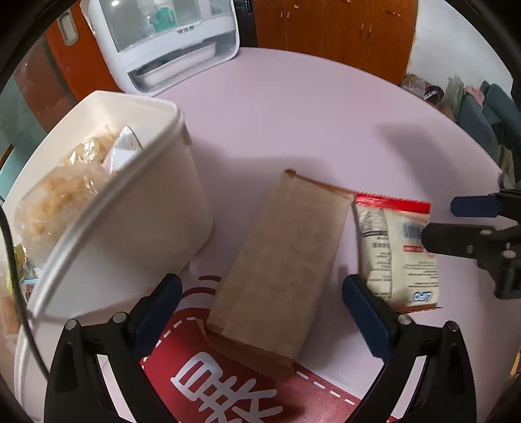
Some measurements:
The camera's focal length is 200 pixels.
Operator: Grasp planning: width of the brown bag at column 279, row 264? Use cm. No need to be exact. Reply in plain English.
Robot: The true width of the brown bag at column 279, row 264 is 5 centimetres.
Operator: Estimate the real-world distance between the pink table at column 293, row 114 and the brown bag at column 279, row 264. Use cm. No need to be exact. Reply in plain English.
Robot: The distance from the pink table at column 293, row 114 to the brown bag at column 279, row 264 is 17 centimetres.
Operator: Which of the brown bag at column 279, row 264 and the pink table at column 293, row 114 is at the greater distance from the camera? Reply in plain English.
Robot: Out of the brown bag at column 279, row 264 and the pink table at column 293, row 114, the one further from the camera is the pink table.
